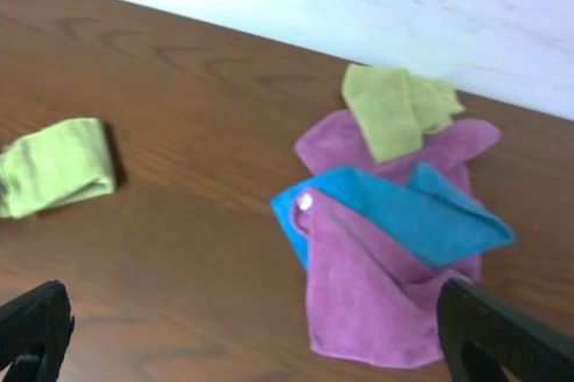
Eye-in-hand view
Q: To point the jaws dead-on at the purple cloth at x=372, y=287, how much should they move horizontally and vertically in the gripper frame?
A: right 14.9 centimeters; down 25.1 centimeters
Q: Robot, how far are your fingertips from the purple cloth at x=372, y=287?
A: 41.1 centimeters
